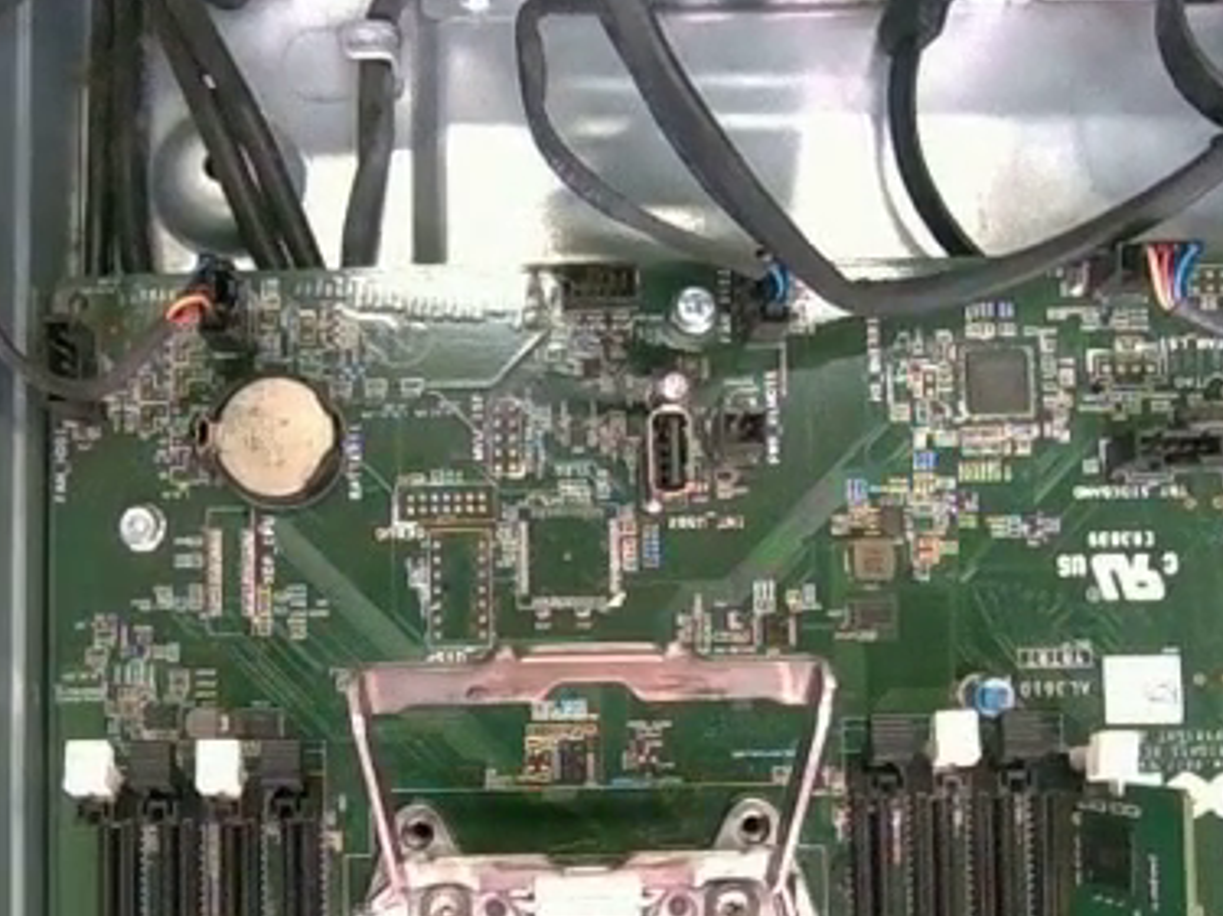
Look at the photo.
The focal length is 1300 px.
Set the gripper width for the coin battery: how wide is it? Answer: Side to side, the width of the coin battery is about 2.2 cm.
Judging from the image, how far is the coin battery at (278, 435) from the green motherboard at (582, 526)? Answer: A string stretched from the coin battery to the green motherboard would measure 5.3 cm.
